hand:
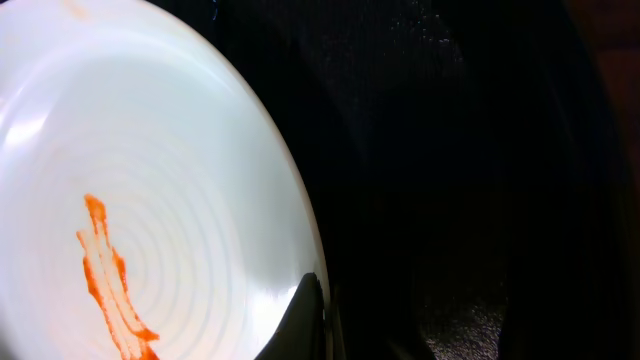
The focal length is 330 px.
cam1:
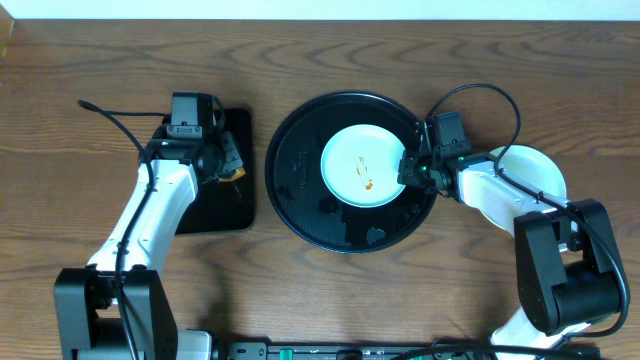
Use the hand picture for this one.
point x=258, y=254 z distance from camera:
4.2 inches
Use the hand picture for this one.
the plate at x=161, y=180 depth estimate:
4.6 inches
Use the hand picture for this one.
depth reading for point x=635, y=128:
3.0 inches
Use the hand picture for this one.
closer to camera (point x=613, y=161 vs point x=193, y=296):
point x=613, y=161
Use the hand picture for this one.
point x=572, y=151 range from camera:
3.1 inches
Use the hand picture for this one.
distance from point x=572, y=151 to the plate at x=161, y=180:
4.9 inches
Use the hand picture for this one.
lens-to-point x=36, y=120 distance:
5.3 inches
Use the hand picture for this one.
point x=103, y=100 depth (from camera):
4.8 inches
